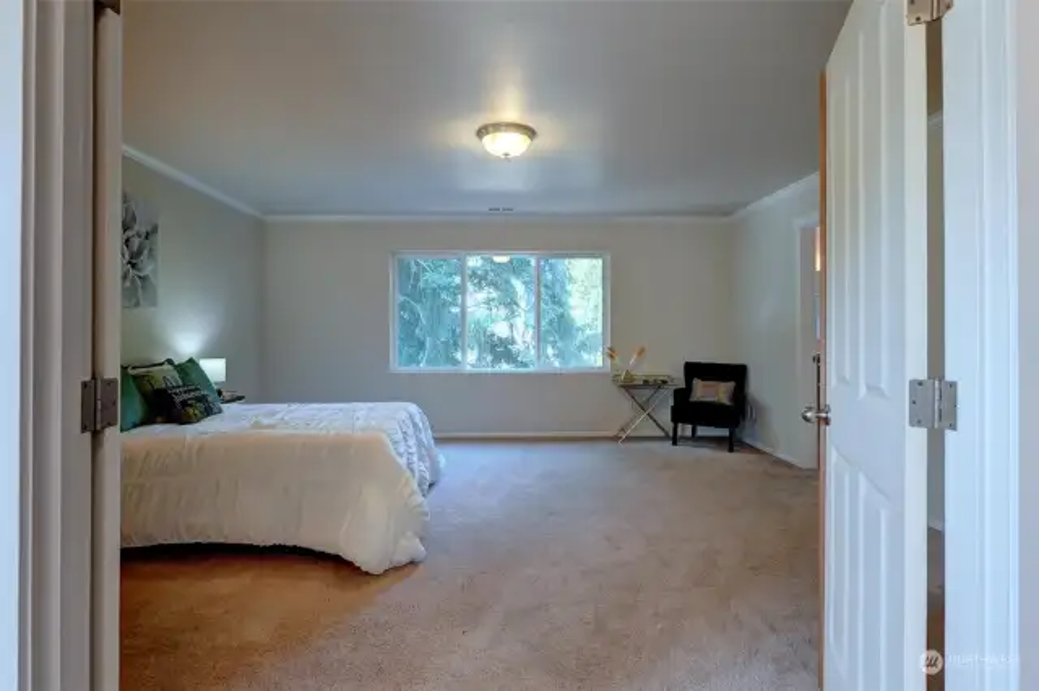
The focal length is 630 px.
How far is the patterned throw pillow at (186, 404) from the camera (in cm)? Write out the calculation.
Edges: (154, 412), (218, 405)
Physical size ~ 37.2 cm
Apparent size = sqrt((218 - 154)**2 + (412 - 405)**2) = 64 px
Distance = focal length * physical size / apparent size = 630 * 37.2 / 64 = 366.2 cm
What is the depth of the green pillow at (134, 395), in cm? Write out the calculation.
Edges: (125, 366), (125, 431)
Physical size ~ 35.7 cm
Apparent size = 431 - 366 = 65 px
Distance = focal length * physical size / apparent size = 630 * 35.7 / 65 = 346.0 cm
